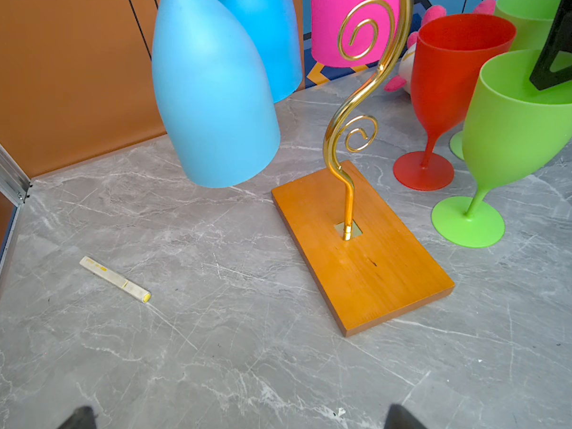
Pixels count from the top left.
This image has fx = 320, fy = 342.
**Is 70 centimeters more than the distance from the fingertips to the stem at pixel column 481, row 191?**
Yes

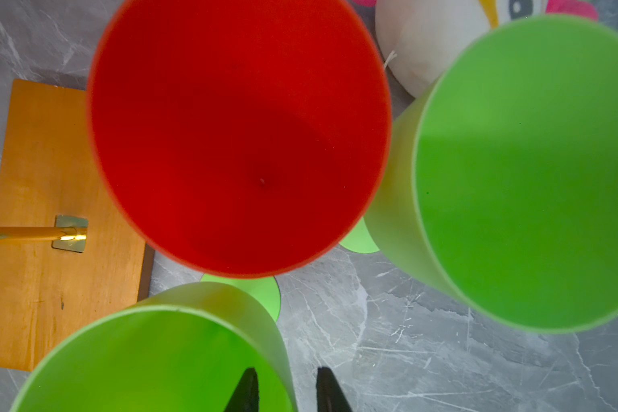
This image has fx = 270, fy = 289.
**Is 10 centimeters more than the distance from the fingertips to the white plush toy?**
No

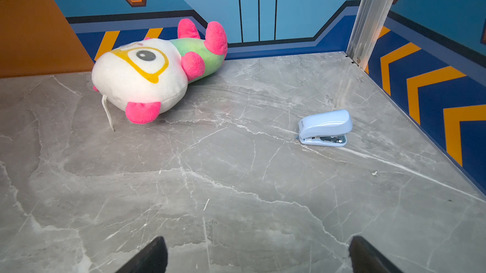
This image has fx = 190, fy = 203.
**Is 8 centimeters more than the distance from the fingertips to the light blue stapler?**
No

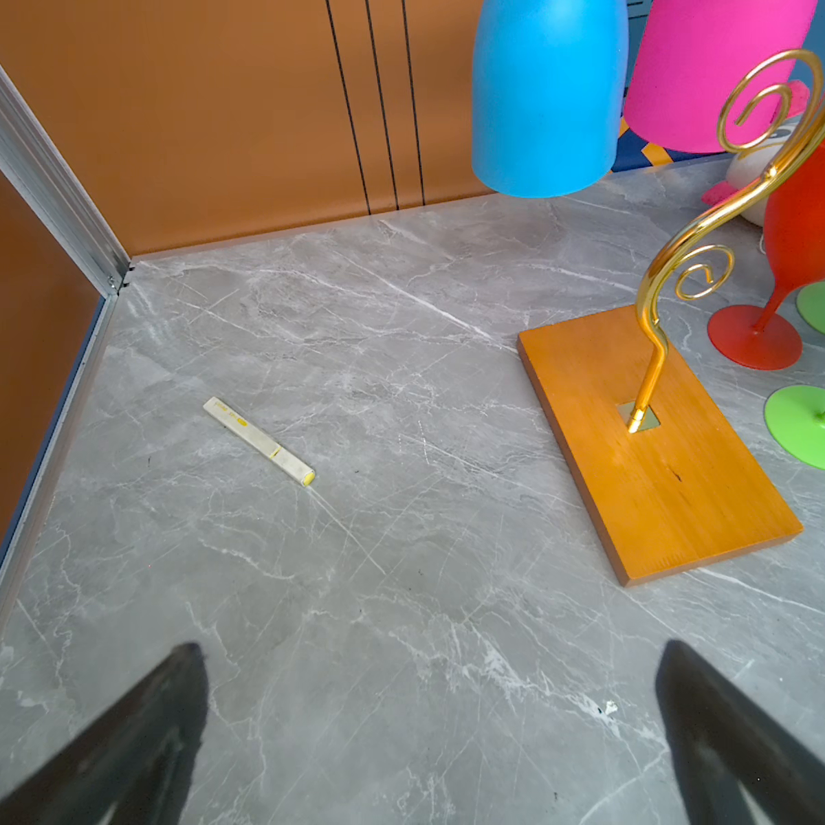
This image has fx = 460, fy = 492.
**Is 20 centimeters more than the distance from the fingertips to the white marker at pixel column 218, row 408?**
No

